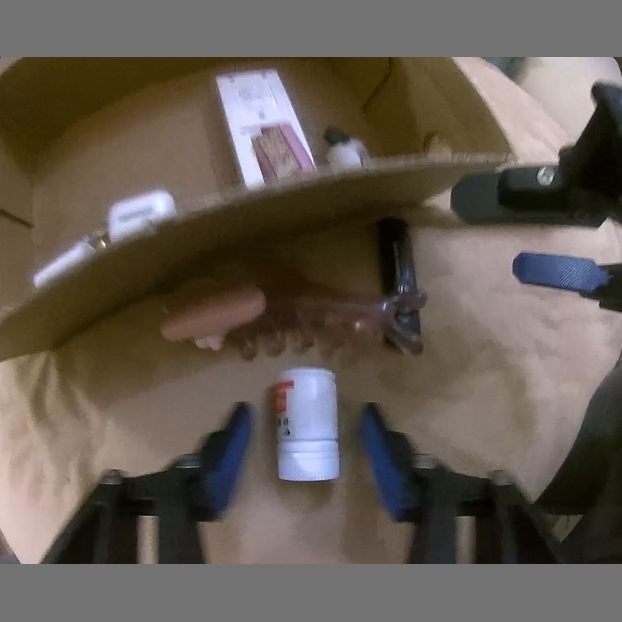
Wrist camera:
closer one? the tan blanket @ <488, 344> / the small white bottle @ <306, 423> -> small white bottle
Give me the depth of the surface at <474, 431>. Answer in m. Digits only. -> 0.125
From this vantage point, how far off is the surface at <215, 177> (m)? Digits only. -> 0.148
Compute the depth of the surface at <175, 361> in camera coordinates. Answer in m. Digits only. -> 0.121
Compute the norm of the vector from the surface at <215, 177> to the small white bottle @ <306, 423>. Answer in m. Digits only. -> 0.145
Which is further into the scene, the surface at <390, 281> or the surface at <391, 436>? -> surface at <390, 281>
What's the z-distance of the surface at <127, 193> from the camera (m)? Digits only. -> 0.134
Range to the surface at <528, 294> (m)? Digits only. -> 0.163
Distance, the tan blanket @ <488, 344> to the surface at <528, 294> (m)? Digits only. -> 0.068
